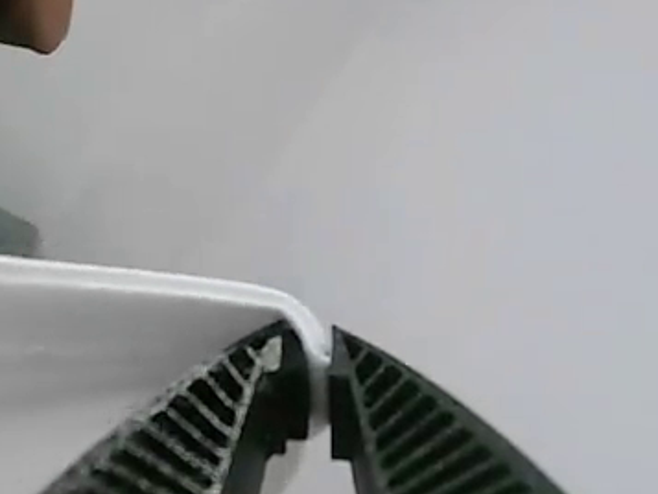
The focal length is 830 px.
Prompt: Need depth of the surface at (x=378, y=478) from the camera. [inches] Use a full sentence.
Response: The range from the camera to the surface at (x=378, y=478) is 3.8 inches.

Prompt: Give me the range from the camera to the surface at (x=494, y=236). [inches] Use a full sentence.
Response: The distance from the camera to the surface at (x=494, y=236) comes out to 28.9 inches.

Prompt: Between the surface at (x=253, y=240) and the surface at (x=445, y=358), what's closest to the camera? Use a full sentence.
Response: Comparing the surface at (x=253, y=240) and the surface at (x=445, y=358), the smaller distance from the camera belongs to the surface at (x=445, y=358).

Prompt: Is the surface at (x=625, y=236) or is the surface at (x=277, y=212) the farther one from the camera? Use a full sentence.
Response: Of the two, the surface at (x=625, y=236) and the surface at (x=277, y=212), the farther is the surface at (x=277, y=212).

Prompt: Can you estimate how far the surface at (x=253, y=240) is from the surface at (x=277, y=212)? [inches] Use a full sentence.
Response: Measured point to point, the surface at (x=277, y=212) and the surface at (x=253, y=240) are 1.7 inches apart.

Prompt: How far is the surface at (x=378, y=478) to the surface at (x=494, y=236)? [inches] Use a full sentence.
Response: The actual distance between the surface at (x=378, y=478) and the surface at (x=494, y=236) is close to 25.7 inches.

